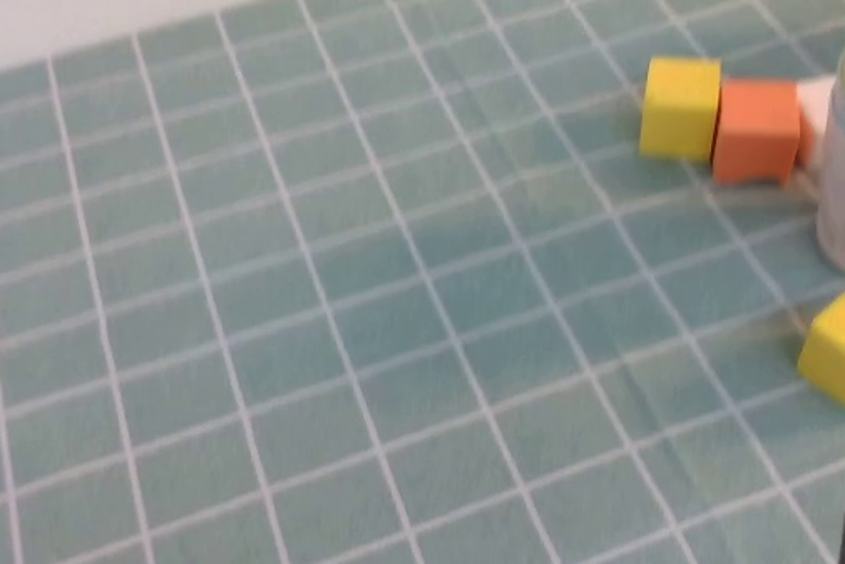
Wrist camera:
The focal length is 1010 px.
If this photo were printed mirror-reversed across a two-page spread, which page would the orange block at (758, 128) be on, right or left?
left

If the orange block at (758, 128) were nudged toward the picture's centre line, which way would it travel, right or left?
left

